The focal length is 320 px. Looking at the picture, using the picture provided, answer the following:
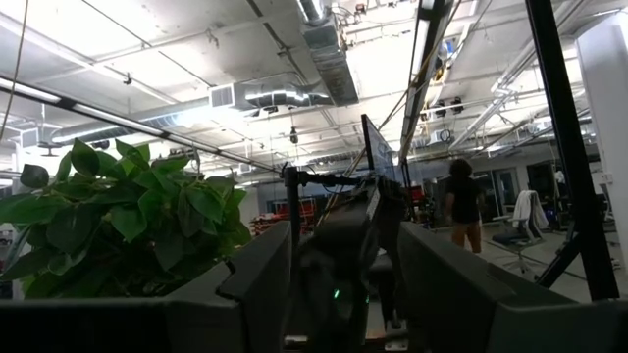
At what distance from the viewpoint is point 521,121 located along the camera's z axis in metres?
5.048

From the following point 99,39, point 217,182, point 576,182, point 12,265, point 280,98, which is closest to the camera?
point 12,265

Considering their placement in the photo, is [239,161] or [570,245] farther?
[239,161]

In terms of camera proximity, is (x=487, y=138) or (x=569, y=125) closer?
(x=569, y=125)

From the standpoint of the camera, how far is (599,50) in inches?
126.03

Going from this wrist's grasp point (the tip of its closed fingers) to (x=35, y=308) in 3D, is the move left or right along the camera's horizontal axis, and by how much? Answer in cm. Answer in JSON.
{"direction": "left", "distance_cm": 4.1}

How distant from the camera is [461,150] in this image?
207.84 inches

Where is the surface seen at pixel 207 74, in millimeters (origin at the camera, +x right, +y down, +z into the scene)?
(-1257, -1218, 3641)

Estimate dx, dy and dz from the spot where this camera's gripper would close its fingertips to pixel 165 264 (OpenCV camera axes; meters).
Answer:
(-0.134, 0.050, 0.148)

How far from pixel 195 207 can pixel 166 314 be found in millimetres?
260

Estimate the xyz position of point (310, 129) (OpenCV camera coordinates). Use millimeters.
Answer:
(-105, -848, 5415)

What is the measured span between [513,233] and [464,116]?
1.967 m

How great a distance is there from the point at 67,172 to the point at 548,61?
0.913m

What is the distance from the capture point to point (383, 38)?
329.4cm

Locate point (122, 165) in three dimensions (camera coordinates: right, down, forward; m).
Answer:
(-0.180, -0.013, 0.291)

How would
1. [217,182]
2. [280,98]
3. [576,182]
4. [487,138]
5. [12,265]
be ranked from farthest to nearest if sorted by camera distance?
1. [487,138]
2. [280,98]
3. [576,182]
4. [217,182]
5. [12,265]

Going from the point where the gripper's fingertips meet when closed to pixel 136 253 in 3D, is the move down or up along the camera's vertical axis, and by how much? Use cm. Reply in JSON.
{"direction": "down", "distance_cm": 4.3}

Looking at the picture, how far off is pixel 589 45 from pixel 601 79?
389mm

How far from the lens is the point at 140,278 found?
10.32 inches

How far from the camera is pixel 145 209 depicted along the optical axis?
25.2 centimetres

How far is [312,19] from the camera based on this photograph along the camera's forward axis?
253.9 centimetres

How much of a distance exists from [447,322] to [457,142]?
18.814 ft

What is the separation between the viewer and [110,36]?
114.24 inches

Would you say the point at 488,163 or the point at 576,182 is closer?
the point at 576,182

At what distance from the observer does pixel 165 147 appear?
465.6 cm

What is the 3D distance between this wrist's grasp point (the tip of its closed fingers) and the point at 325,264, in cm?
17.2

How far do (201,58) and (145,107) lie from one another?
4.316ft
